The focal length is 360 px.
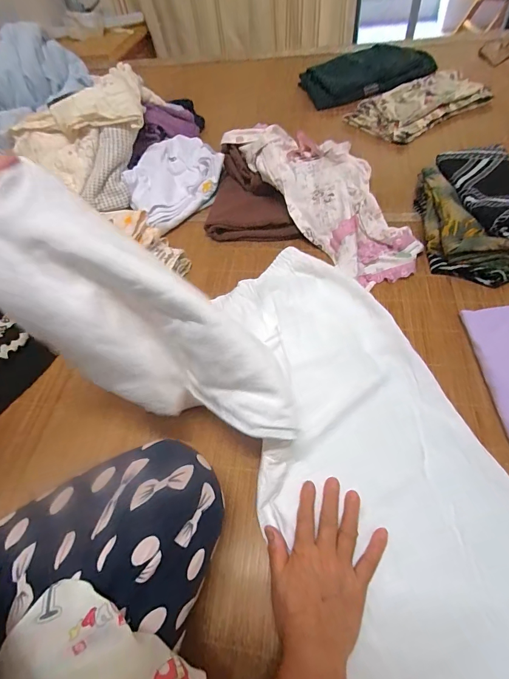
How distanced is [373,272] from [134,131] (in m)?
0.590

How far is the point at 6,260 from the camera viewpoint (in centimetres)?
27.9

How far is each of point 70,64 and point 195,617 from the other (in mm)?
1415

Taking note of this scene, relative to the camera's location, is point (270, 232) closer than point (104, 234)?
No

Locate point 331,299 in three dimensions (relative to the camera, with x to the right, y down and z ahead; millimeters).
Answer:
(129, -67, 595)

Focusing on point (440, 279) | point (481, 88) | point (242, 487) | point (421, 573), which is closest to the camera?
point (421, 573)

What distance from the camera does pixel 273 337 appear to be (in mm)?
537

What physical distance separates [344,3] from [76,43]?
1.313 meters

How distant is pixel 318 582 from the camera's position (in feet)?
1.177

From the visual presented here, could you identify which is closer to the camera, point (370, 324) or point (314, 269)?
point (370, 324)

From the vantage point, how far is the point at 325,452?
18.38 inches

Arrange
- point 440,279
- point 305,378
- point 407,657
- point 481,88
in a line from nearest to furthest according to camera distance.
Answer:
point 407,657
point 305,378
point 440,279
point 481,88

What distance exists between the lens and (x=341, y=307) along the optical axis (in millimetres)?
585

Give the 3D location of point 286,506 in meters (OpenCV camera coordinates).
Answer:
(0.039, 0.202, 0.431)

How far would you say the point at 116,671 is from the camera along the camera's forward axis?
0.256m

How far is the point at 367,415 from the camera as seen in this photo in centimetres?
48.3

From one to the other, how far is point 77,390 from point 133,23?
1.917 meters

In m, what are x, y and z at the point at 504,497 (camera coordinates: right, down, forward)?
(0.285, 0.180, 0.407)

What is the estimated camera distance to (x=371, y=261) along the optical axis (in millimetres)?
640

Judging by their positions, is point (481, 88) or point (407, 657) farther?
point (481, 88)

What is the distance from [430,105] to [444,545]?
3.301 feet

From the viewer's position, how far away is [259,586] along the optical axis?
0.397m

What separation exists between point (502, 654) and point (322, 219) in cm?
62.0
